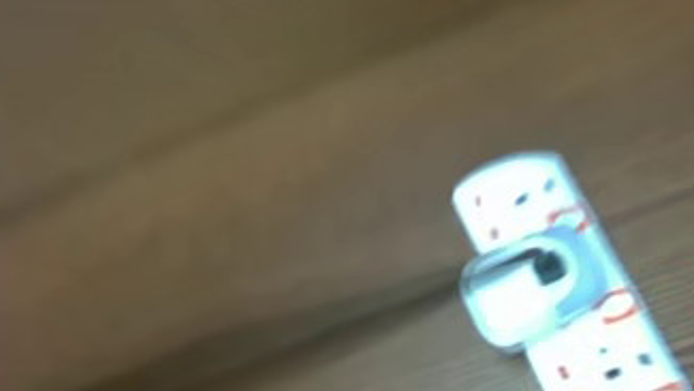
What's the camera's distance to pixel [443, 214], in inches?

17.0 inches

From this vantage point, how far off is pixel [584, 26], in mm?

446 millimetres

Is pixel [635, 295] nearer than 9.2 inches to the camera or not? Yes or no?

no

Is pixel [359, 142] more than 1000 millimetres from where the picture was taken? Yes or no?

no

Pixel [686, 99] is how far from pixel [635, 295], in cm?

13.3 centimetres

